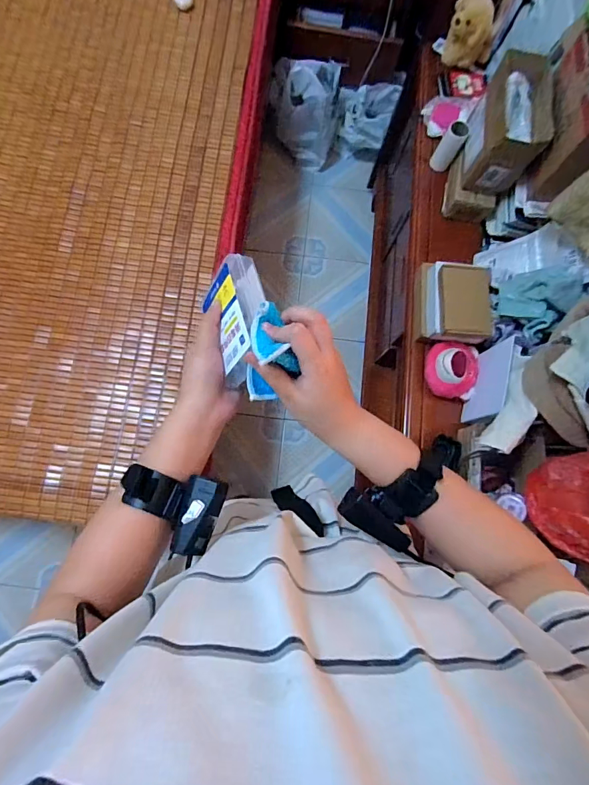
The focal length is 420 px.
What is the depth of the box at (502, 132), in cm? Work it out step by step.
Edges: (526, 52), (497, 195)
Real size ≈ 28.7 cm
Apparent size = √((526 - 497)² + (195 - 52)²) = 146 px
Depth = focal length × real size / apparent size = 420 × 28.7 / 146 = 82.6 cm
